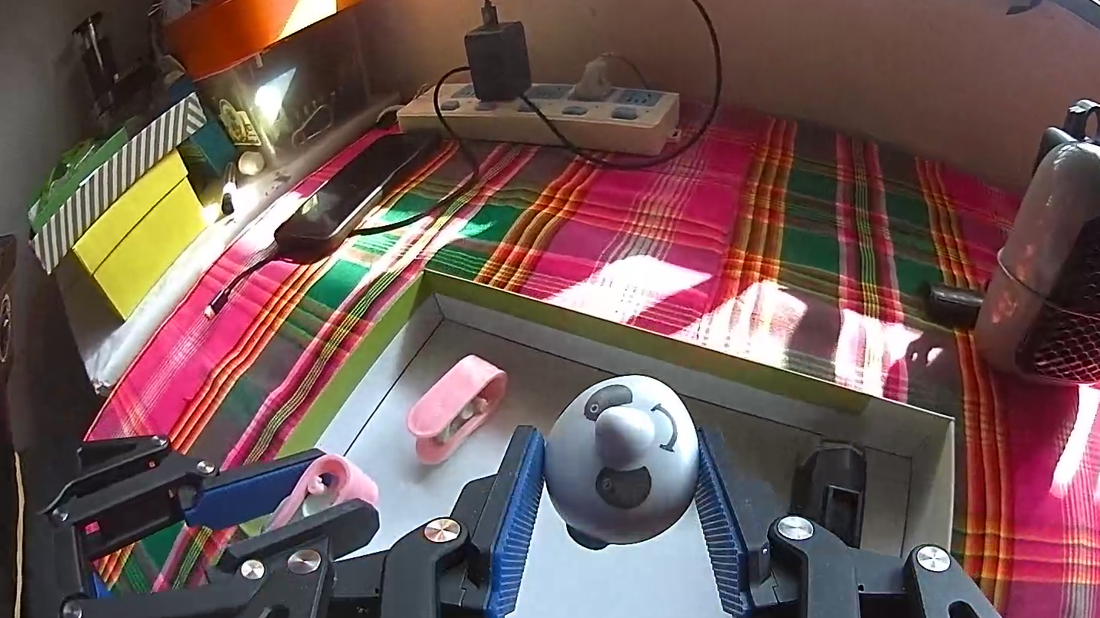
For which would a laser rangefinder at the camera measure a shorter light flight time: the white round panda toy near (621, 448) or the white power strip near (635, 122)? Answer in JSON. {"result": "the white round panda toy"}
Drag the plaid cloth near (788, 244) horizontally toward the nearest side edge of the frame. Which of its sides is at the back, left or right? Answer in JSON. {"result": "left"}
